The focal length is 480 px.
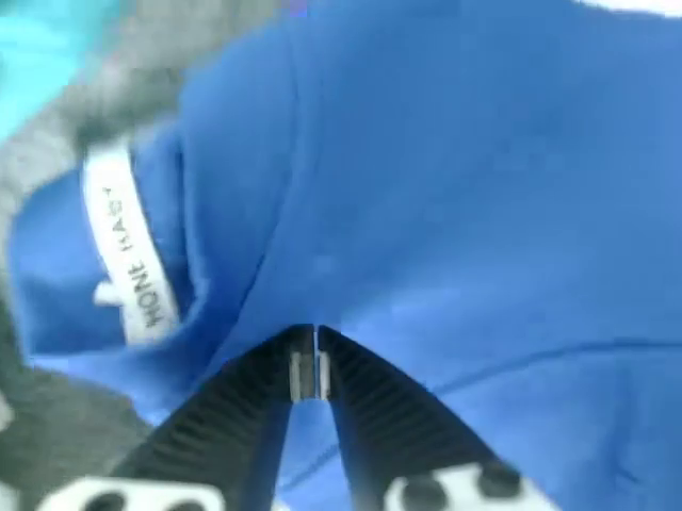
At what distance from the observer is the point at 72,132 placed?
0.12 m

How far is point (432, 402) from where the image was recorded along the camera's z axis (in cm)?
9.9

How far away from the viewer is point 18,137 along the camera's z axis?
0.379 feet

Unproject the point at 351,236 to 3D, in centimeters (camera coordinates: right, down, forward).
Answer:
(0.3, -0.5, 12.7)

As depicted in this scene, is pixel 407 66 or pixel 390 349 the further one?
pixel 390 349

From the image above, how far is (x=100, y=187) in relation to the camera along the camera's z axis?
0.12 meters

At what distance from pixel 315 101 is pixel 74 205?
0.07 meters

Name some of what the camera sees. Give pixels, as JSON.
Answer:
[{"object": "neck label", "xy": [132, 266]}]

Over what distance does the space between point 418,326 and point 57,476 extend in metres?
0.13

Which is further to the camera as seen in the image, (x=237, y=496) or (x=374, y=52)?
(x=374, y=52)

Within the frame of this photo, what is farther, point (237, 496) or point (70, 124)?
point (70, 124)

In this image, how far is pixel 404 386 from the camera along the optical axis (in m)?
0.10

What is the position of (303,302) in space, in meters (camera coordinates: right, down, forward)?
(-0.010, 0.013, 0.133)

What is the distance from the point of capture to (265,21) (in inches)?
4.23

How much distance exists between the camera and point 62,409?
0.15 metres

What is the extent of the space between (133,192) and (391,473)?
0.09 metres

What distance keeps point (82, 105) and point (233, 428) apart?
82mm

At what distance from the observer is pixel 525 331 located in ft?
0.45
